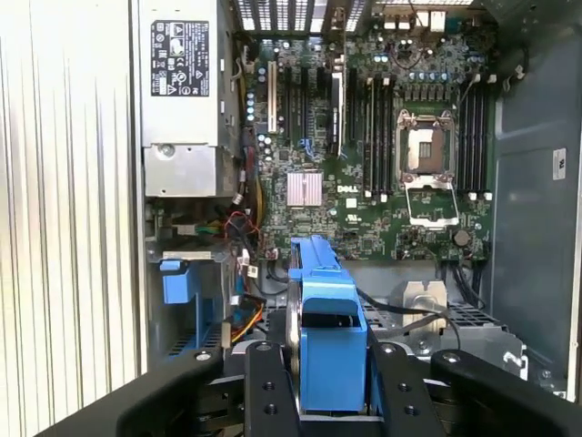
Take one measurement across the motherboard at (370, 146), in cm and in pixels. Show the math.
Real span ≈ 29.1 cm
Edge pixels: (370, 31), (370, 259)
Span in pixels = 259 - 31 = 228 px
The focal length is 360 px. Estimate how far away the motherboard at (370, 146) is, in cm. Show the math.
Distance = focal length × real span / span in pixels = 360 × 29.1 / 228 = 45.9 cm
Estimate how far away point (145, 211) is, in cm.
32.4
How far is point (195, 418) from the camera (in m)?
0.10
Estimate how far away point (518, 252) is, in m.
0.42
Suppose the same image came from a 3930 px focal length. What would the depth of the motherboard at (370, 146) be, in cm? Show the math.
Distance = focal length × real span / span in pixels = 3930 × 29.1 / 228 = 501.6 cm
